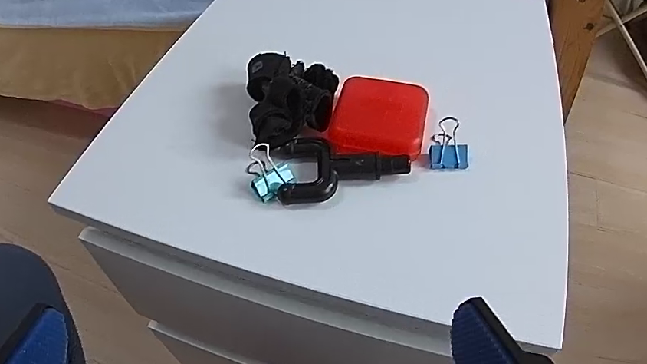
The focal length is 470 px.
Question: Could the gripper sweep through the whole right half of the photo and hit the blue binder clip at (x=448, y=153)?
Answer: yes

Question: To drag the blue binder clip toward the middle of the image, which side of it do you hold, left or right?
Answer: left

